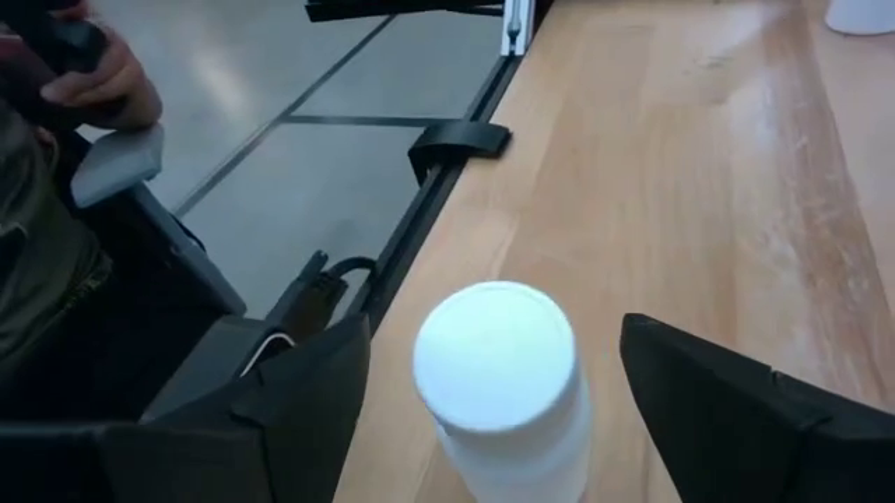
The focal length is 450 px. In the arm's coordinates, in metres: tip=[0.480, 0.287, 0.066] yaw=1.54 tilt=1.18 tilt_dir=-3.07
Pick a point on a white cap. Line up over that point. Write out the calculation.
White cap: pixel (495, 369)
Going straight down, the gripper lands at: (493, 330)
Error right in the picture: about 0.002 m
Error up in the picture: about -0.017 m
Picture right, in the arm's axes = (cos(yaw), sin(yaw)) = (cos(1.54), sin(1.54)) = (0.031, 1.000)
Picture up, in the arm's axes = (-sin(yaw), cos(yaw)) = (-1.000, 0.031)
Move = error right * picture right + error up * picture up = 0.002 * (0.031, 1.000) + (-0.017) * (-1.000, 0.031) = (0.017, 0.001) m
Goal = tip + move = (0.480, 0.287) + (0.017, 0.001) = (0.497, 0.288) m
Distance to move = sqrt(0.017^2 + 0.001^2) = 0.017 m
Lined up before moving (within 0.02 m)? 0.017 < 0.02, so yes
